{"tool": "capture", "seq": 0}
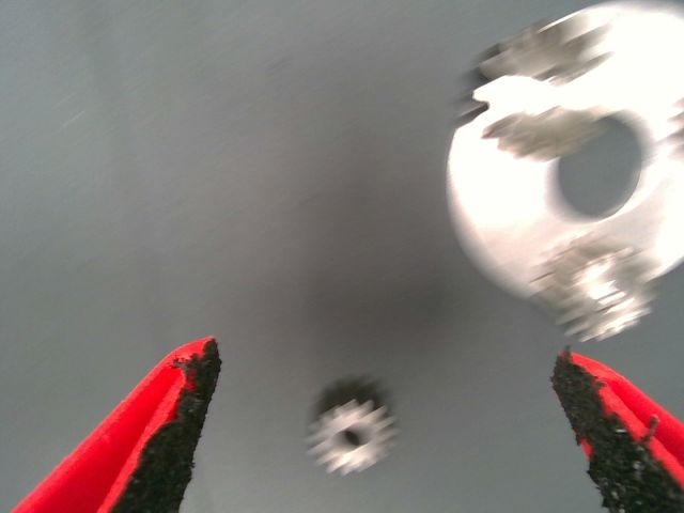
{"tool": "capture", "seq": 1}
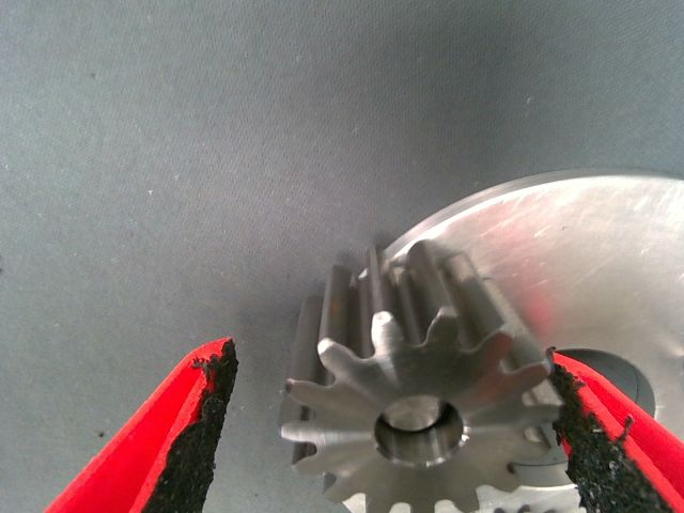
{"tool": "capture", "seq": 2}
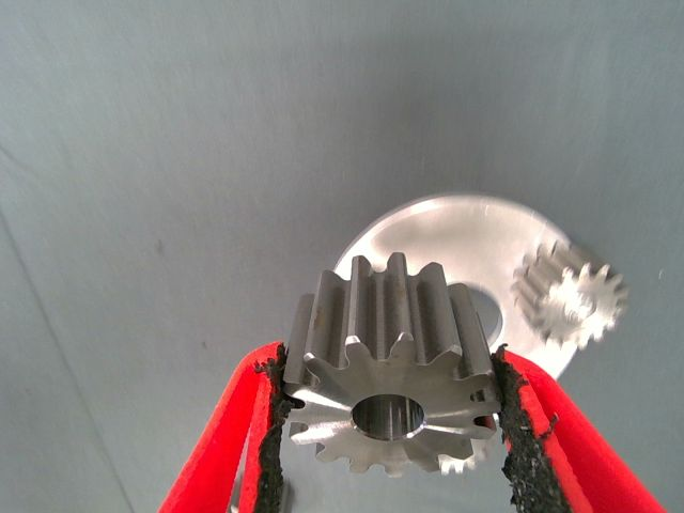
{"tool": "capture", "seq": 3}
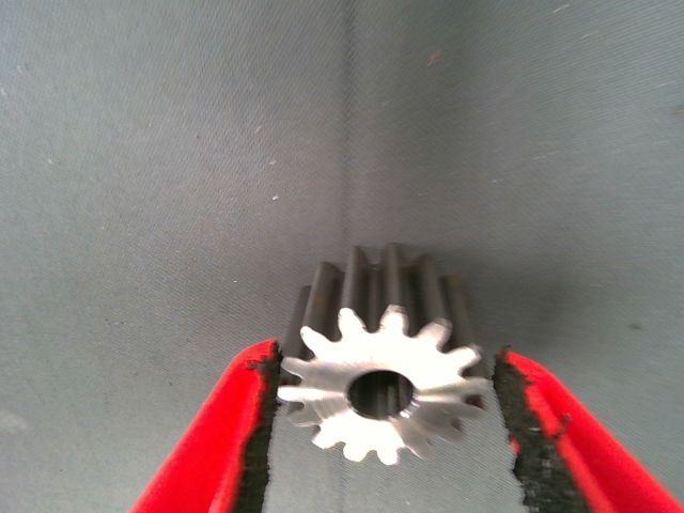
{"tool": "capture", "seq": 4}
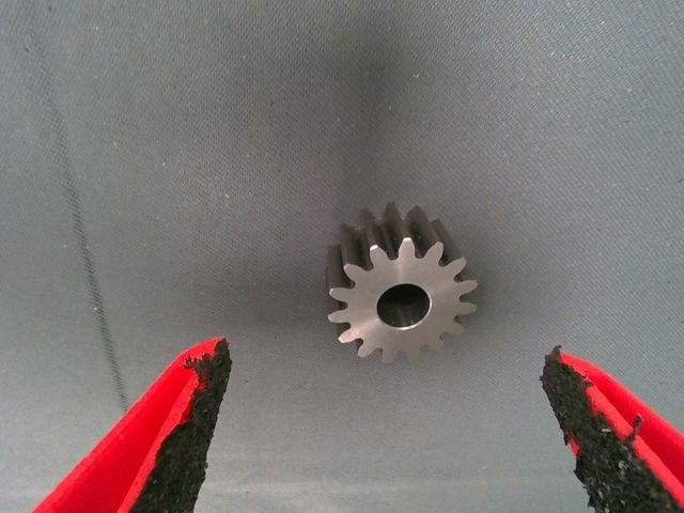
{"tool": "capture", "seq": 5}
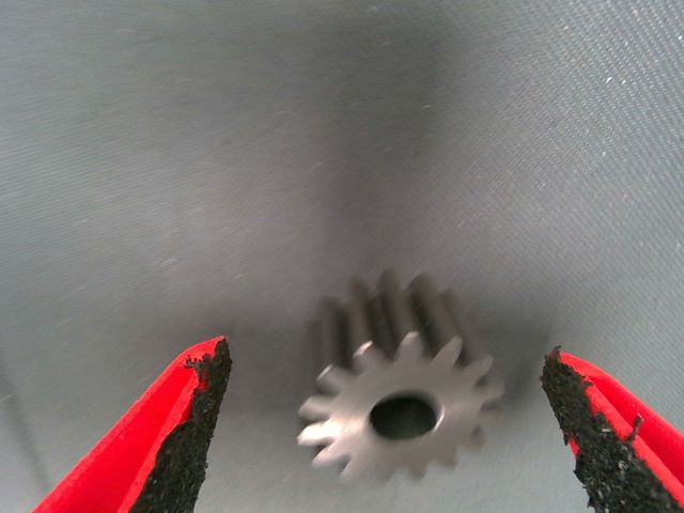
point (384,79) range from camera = 8 cm
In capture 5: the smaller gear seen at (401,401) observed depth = 9 cm
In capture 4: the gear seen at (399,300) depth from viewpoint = 13 cm
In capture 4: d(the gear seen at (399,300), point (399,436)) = 9 cm
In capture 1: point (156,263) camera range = 10 cm
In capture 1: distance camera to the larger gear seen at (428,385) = 7 cm
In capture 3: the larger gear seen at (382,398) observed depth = 10 cm
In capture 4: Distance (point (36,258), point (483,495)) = 22 cm
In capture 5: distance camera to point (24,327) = 10 cm
